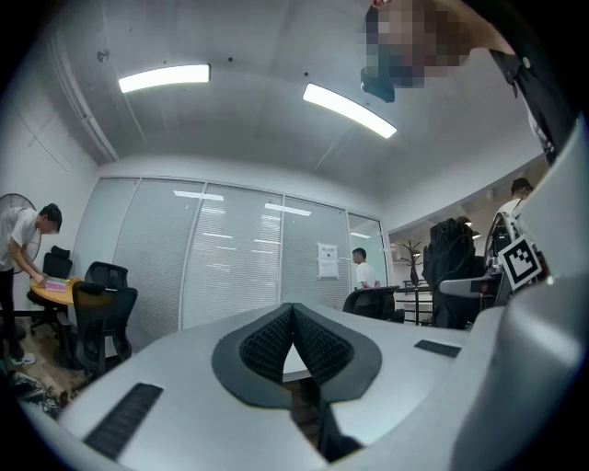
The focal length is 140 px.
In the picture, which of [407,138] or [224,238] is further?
[407,138]

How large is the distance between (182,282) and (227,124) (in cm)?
231.8

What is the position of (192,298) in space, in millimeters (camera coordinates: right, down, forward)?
(-979, 609, 1120)

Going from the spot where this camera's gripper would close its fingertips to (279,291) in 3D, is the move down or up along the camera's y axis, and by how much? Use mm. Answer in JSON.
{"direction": "down", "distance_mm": 527}

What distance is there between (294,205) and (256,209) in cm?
49.8

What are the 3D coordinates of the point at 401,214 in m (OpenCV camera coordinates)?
(1.869, -0.371, 2.028)

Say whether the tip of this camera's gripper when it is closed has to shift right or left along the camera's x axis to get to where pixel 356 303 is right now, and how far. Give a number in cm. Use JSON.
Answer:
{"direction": "right", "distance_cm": 26.1}

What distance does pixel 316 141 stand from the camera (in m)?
2.04

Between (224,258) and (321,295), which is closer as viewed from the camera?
(224,258)

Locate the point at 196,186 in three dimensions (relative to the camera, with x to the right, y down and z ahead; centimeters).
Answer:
(-115.3, -59.9, 141.5)

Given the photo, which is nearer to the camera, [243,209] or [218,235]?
[218,235]

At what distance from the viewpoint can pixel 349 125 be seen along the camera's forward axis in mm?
1644

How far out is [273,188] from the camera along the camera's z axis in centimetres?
173.8

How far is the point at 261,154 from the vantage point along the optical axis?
183.0 cm

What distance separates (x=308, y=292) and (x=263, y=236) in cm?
81.7

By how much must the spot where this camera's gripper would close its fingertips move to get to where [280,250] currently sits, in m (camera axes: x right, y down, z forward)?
(-0.153, 0.109, 1.436)

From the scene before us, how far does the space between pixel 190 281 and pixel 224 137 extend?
2009 millimetres

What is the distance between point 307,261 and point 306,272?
13.0 centimetres

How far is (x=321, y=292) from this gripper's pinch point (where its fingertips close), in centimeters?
161.0

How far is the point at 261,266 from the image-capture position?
1.44m

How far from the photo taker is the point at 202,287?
3.887ft

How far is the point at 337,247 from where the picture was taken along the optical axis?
5.914 ft

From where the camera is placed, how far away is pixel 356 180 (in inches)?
93.28

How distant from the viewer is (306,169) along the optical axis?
2.02m

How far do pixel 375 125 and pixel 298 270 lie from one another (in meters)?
1.84
